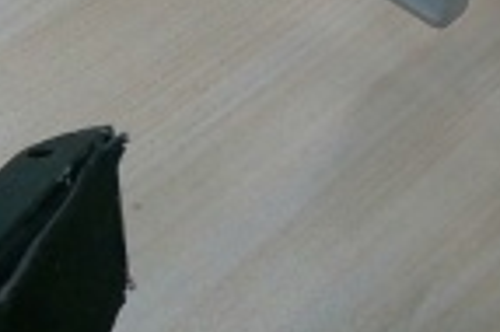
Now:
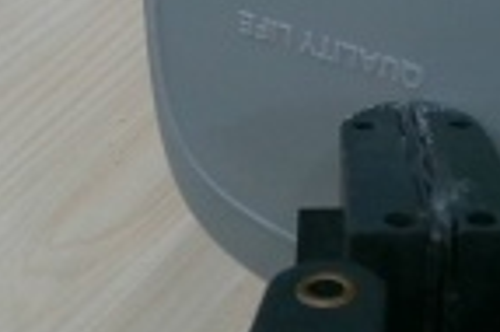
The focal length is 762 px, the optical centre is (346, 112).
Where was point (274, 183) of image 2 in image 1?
out of view
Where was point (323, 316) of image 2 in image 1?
on the gripper
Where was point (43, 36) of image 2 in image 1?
out of view
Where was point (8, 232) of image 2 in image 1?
out of view
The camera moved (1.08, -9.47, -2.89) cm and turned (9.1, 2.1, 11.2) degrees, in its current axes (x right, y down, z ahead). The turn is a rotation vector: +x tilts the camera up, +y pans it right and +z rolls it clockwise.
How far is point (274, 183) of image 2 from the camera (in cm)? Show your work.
Same point in image 1: out of view, so can't triangulate
Depth: about 13.9 cm
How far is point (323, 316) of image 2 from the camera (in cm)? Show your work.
Same point in image 1: it moves with the camera, so can't triangulate
Depth: about 6.8 cm
